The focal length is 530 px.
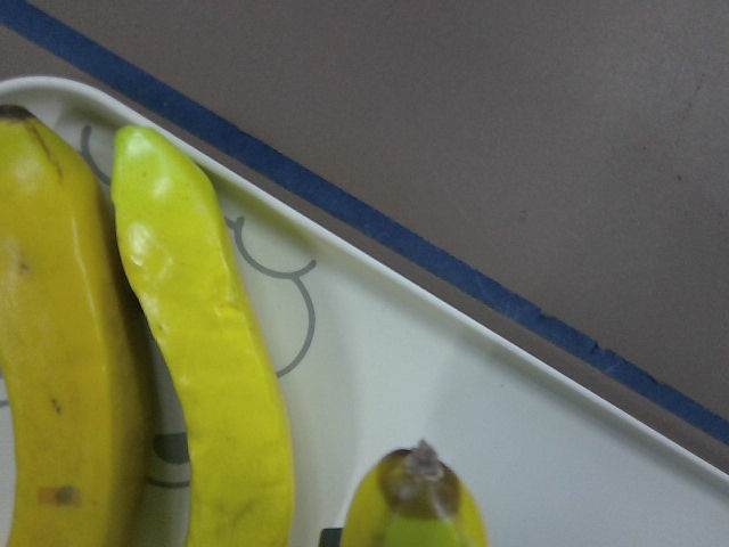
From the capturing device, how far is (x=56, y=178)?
144 millimetres

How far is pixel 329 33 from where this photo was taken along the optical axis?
0.18 metres

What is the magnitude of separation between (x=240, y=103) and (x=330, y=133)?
1.26 inches

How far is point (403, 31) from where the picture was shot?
0.19 meters

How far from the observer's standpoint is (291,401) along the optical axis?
19.7cm

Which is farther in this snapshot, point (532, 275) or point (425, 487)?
point (532, 275)

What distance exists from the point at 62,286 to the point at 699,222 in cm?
24.0

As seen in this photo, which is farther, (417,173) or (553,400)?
(553,400)

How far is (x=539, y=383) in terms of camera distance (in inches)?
8.48

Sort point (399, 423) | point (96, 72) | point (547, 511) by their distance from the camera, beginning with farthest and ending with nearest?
point (547, 511), point (399, 423), point (96, 72)

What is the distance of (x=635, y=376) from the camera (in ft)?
0.75

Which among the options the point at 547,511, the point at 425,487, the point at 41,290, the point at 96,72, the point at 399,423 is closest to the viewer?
the point at 425,487

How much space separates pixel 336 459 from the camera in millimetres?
204

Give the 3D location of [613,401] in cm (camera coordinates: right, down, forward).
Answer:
(10.7, 5.4, 22.8)

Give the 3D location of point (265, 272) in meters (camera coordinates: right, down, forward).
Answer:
(-0.035, -0.001, 0.188)

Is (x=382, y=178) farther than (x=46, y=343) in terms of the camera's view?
Yes

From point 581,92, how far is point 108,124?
17.0 cm

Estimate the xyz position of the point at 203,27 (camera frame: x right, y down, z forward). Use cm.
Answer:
(-5.3, -8.2, 17.4)

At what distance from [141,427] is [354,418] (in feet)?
0.25

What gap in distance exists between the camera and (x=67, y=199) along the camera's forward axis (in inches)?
5.72

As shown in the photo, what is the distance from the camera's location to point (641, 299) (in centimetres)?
22.3

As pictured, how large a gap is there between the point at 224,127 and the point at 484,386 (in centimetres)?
13.8

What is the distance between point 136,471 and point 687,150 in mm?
239
